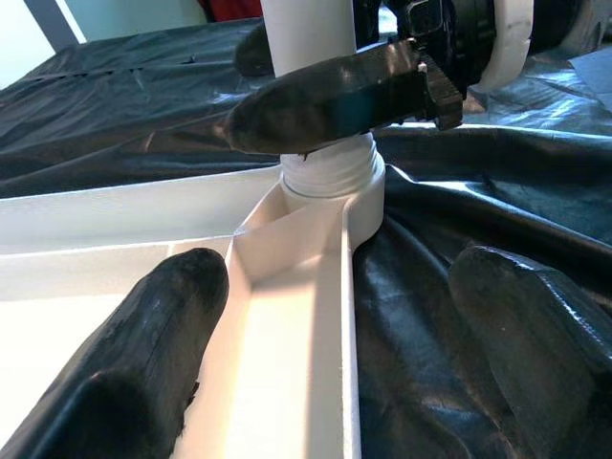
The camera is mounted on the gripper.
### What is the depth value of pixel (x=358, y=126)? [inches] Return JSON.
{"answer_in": 5.4}

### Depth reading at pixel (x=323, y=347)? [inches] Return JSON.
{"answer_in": 6.1}

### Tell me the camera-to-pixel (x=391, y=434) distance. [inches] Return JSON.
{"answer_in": 5.2}

